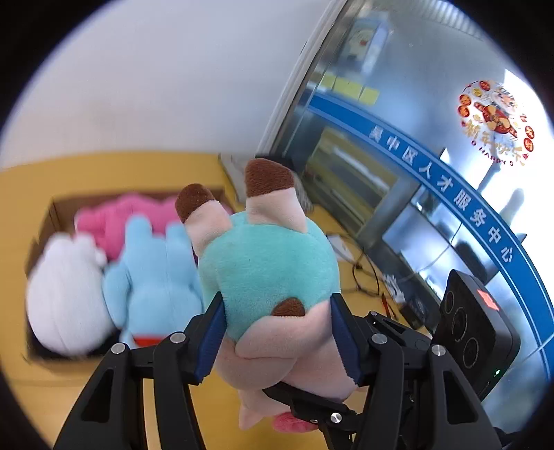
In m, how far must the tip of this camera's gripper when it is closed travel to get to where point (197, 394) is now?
0.257

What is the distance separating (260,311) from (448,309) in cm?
14.4

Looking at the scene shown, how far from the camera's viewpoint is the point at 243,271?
10.3cm

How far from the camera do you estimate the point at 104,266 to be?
23.4 cm

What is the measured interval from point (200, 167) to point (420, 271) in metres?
0.886

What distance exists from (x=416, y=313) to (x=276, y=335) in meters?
0.648

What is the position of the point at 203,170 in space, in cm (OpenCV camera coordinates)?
(-27.5, -25.4, 72.6)

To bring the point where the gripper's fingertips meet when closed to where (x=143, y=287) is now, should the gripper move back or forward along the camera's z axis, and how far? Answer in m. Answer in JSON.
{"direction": "forward", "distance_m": 0.099}

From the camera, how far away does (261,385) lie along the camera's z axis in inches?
4.03

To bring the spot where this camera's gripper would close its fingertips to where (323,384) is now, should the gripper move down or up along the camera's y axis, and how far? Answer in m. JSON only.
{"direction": "down", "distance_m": 0.057}

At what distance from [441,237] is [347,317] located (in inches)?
26.86

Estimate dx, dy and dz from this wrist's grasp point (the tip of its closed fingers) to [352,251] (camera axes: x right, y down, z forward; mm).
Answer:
(263, 7, 588)

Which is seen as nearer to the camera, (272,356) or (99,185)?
(272,356)

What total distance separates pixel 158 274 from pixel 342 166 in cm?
78.6

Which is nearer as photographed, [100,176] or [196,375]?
[196,375]

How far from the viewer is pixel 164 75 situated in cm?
50.6

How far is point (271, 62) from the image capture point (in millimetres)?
667

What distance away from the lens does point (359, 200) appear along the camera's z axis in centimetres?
77.6

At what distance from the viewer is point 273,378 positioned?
0.334ft

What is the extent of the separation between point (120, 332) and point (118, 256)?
13.9cm

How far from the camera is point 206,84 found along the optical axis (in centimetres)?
62.4

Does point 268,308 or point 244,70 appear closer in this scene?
point 268,308

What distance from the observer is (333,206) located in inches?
34.45

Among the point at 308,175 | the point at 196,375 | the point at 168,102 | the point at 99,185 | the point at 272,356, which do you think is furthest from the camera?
the point at 308,175

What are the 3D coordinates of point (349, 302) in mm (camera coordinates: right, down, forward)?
(190, 167, 525)

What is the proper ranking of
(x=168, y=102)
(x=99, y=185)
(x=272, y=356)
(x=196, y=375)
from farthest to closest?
1. (x=168, y=102)
2. (x=99, y=185)
3. (x=272, y=356)
4. (x=196, y=375)

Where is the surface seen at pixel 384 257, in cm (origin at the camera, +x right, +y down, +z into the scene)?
(39.8, 6.6, 72.0)
